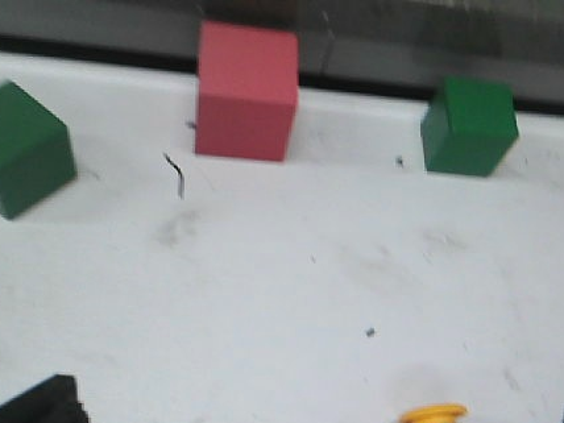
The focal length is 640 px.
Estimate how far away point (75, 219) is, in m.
0.38
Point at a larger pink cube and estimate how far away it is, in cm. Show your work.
Pixel: (247, 62)
Edges: (245, 157), (250, 27)
Apparent size = √((250 - 245)² + (157 - 27)²) = 130 px
True size ≈ 7.8 cm
Depth = focal length × true size / apparent size = 640 × 7.8 / 130 = 38.4 cm
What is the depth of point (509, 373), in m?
0.40
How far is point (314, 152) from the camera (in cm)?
44.0
